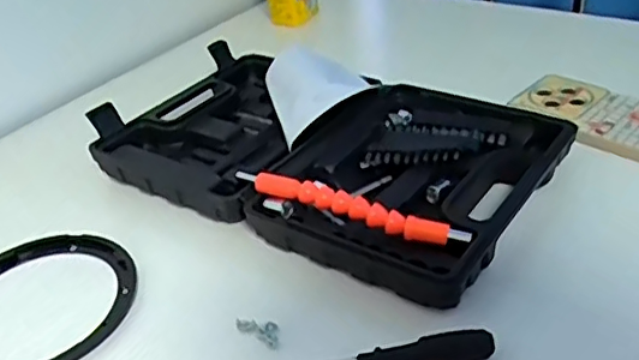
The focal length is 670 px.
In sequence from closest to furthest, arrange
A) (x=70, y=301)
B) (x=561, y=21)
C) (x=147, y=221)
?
1. (x=70, y=301)
2. (x=147, y=221)
3. (x=561, y=21)

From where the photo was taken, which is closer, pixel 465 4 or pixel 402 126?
pixel 402 126

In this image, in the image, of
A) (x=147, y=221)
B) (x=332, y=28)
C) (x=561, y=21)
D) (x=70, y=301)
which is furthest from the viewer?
(x=332, y=28)

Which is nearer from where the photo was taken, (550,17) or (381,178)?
(381,178)

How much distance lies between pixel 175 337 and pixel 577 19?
1.968 feet

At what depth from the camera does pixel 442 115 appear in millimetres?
569

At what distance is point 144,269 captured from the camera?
0.470 metres

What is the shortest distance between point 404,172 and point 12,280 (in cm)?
29.4

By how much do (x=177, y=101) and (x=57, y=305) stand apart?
0.896ft

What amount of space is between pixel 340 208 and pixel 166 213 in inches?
6.17

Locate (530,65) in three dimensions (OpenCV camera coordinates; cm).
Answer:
(29.3, -16.0, 93.4)

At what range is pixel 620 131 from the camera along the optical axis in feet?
1.758

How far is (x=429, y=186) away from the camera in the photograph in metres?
0.490

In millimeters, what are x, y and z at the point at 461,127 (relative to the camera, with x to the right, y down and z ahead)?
(115, -42, 540)

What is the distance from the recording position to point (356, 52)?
1203 mm

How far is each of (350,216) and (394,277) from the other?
57mm

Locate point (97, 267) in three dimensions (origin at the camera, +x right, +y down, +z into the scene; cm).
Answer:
(-15.7, 6.2, 47.5)

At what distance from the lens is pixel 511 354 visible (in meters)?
0.372

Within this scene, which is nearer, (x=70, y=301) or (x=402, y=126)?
(x=70, y=301)

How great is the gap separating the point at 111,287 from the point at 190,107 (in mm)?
261

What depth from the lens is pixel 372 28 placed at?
111.6 centimetres

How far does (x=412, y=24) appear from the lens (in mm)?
1024

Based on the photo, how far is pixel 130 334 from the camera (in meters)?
0.419
